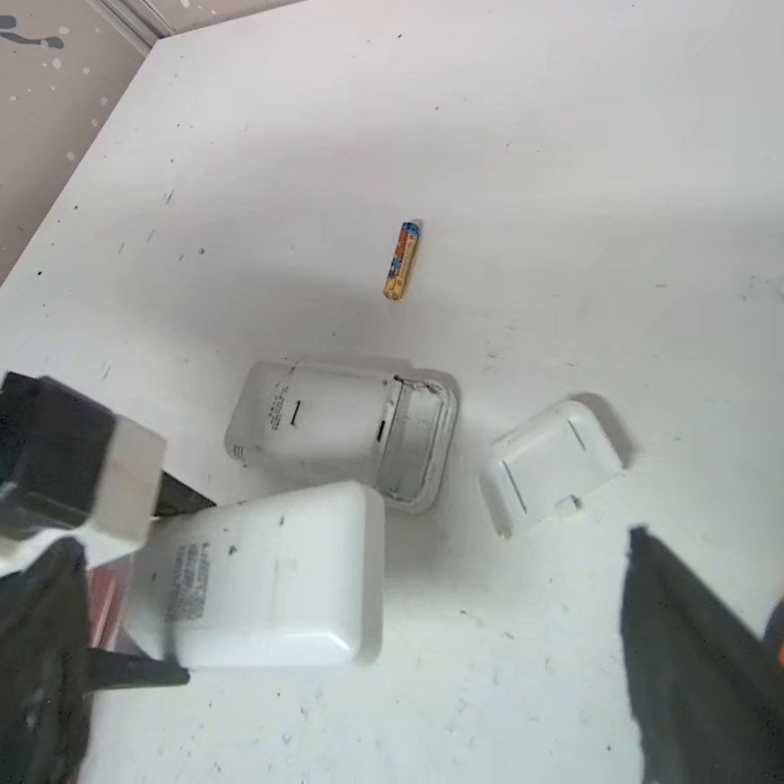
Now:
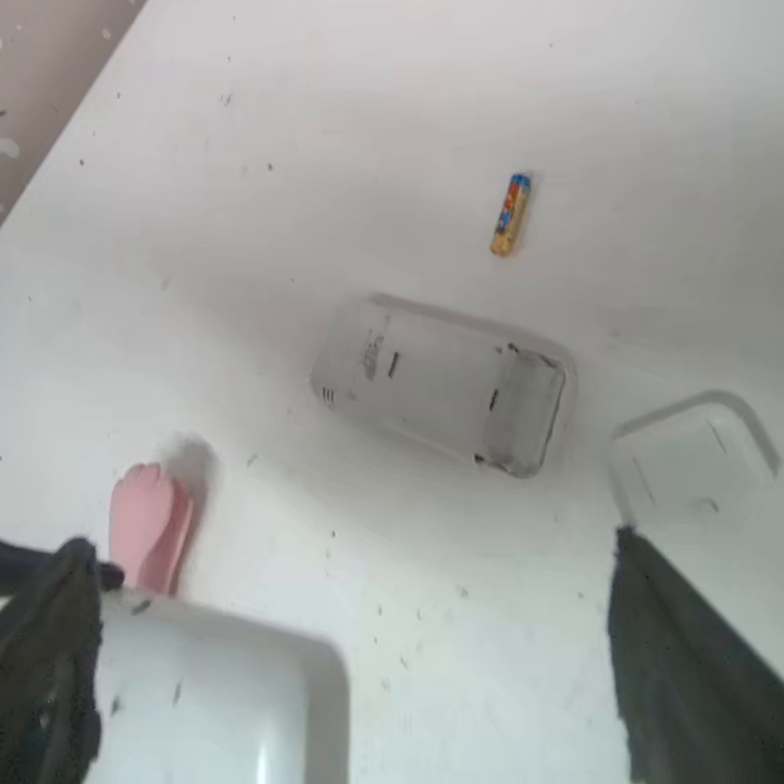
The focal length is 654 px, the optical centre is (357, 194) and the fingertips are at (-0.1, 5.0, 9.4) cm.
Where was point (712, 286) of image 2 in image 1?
[571, 298]
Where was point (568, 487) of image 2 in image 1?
[451, 506]
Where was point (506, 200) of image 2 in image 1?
[397, 247]
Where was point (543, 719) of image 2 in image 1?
[429, 747]
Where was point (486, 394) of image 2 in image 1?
[374, 427]
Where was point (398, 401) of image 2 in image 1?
[299, 446]
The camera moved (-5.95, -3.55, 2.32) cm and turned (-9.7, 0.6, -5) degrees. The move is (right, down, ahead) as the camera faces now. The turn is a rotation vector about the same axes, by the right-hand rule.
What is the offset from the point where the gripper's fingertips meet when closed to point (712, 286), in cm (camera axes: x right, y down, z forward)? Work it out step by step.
In image 1: (571, 298)
Lens distortion: small
Without the rotation = (571, 298) rotated by (9.7, -0.6, 5) degrees = (555, 204)
Shift in x = 555 - 712 = -157 px
Pixels from centre = 555 - 357 = 198 px
Depth = (focal length * move right - pixels from centre * move ahead) / shift = (654 * (-5.95) - 198 * 2.32) / (-157) = (-3891.3 - 459.36) / (-157) = -4350.66 / (-157) = 27.7 cm
Right of the camera ≈ 15.1 cm
Down from the camera ≈ 3.7 cm
From the fingertips = (right, down, depth) - fingertips = (15.1, 3.7, 27.7) - (-0.1, 5.0, 9.4) = (15.2, -1.3, 18.3) cm
Would closing now pinch that exact spot? no
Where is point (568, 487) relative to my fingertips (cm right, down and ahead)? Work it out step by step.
In image 1: (451, 506)
Lens distortion: small
Without the rotation = (451, 506) rotated by (9.7, -0.6, 5) degrees = (417, 385)
Shift in x = 417 - 568 = -151 px
Pixels from centre = 417 - 357 = 60 px
Depth = (focal length * move right - pixels from centre * move ahead) / shift = (654 * (-5.95) - 60 * 2.32) / (-151) = (-3891.3 - 139.2) / (-151) = -4030.5 / (-151) = 26.7 cm
Right of the camera ≈ 8.6 cm
Down from the camera ≈ 11.2 cm
From the fingertips = (right, down, depth) - fingertips = (8.6, 11.2, 26.7) - (-0.1, 5.0, 9.4) = (8.7, 6.2, 17.3) cm
Would closing now pinch that exact spot? no
